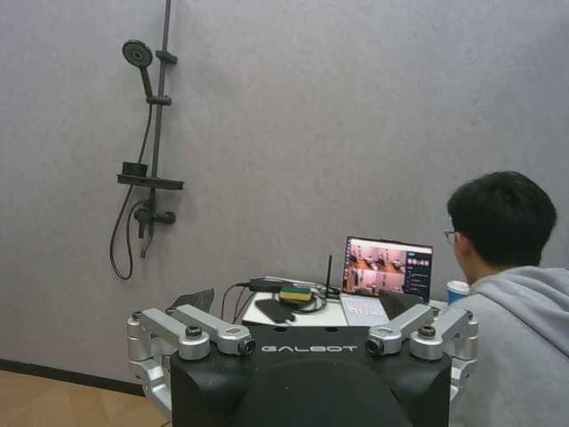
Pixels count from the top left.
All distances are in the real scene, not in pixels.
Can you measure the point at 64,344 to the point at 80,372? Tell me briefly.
My estimate is 0.17 m.
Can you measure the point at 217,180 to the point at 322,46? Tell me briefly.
My estimate is 0.75 m.
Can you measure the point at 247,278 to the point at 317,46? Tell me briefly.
My estimate is 1.10 m.
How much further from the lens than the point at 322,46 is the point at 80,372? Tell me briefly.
0.32 m farther.
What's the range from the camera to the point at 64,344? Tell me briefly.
Around 1.82 m.
